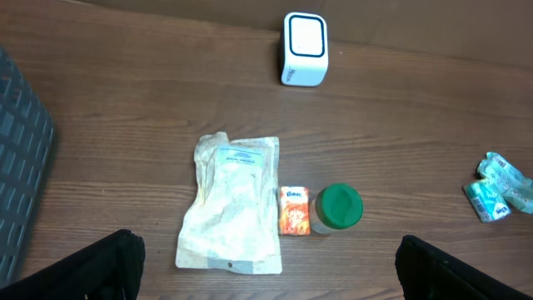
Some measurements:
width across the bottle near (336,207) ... 3.2 inches
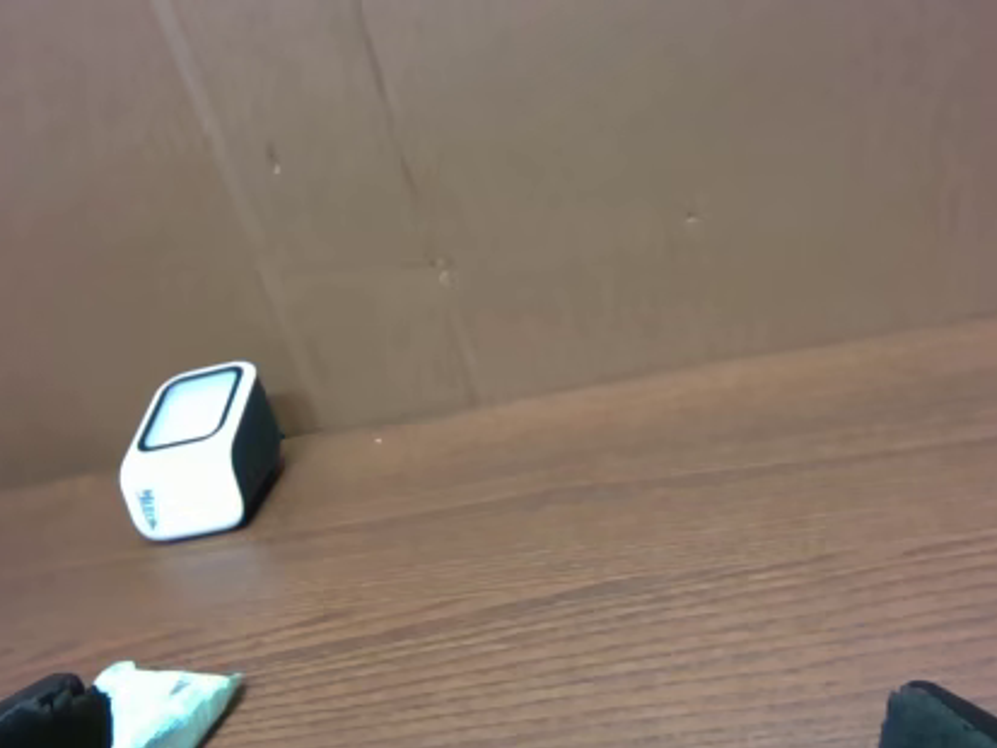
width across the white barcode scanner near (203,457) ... 4.7 inches
